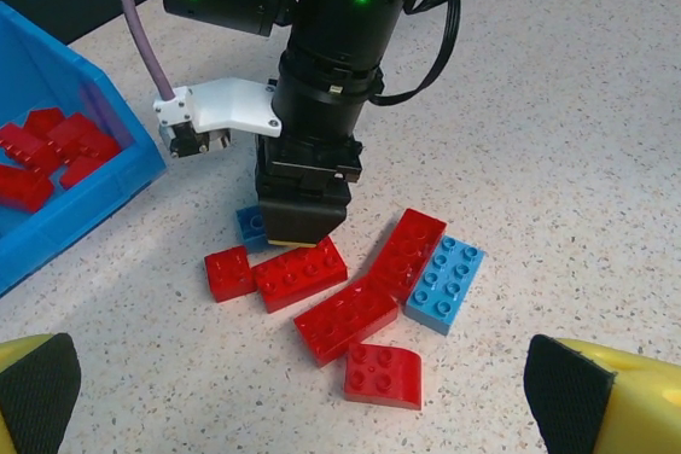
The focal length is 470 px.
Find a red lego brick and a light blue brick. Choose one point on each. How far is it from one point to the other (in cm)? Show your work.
Red lego brick: pixel (384, 376), depth ≈ 28.6 cm
Light blue brick: pixel (441, 291), depth ≈ 31.8 cm
Gap in the image plane ≈ 6.3 cm
Depth gap = 31.8 − 28.6 = 3.2 cm
Total distance = √(gap in the image plane² + depth gap²) = √(6.3² + 3.2²) = 7.1 cm
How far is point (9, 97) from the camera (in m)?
0.498
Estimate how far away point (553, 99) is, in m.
0.445
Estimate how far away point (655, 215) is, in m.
0.354
